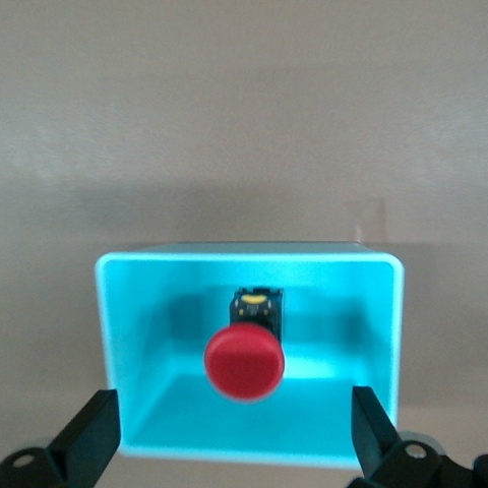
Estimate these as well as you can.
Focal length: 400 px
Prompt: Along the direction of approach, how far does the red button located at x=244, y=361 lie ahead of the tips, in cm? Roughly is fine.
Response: Around 2cm to go.

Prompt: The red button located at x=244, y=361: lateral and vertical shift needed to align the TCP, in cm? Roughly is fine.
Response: 0cm to the right and 1cm up should do it.

